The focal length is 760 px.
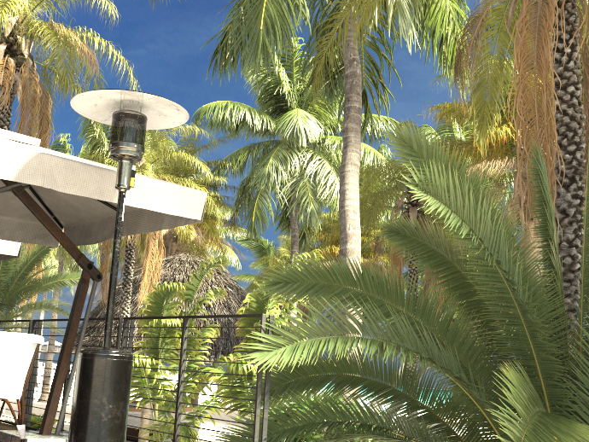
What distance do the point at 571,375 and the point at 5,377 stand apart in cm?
383

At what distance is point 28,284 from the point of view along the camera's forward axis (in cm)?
1877

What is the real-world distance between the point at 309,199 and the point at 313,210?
2.65 metres

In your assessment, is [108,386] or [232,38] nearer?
[108,386]

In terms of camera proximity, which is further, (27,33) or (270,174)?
(270,174)

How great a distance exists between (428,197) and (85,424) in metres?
2.29

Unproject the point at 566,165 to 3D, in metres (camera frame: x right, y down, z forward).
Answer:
(2.81, -0.57, 7.93)

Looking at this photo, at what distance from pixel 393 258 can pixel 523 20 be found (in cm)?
1378

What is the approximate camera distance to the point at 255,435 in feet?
14.3

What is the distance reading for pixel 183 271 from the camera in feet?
79.2

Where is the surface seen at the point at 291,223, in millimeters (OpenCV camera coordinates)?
(-127, 86, 30453)

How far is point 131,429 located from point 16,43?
1275cm

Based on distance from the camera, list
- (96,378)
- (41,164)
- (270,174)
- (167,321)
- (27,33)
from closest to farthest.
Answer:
(96,378), (41,164), (167,321), (27,33), (270,174)

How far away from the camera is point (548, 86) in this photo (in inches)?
291

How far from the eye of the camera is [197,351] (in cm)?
1510

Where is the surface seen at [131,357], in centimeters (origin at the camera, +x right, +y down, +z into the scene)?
(-91, 76, 418)

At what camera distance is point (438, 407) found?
5.92m

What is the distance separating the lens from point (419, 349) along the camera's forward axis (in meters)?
4.95

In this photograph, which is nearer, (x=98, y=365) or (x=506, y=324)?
(x=98, y=365)

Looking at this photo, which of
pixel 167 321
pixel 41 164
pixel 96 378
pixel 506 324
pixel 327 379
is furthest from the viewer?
pixel 167 321

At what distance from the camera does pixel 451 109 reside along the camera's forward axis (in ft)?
64.5

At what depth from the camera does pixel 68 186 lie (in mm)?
4663

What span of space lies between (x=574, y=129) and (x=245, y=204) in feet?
80.3
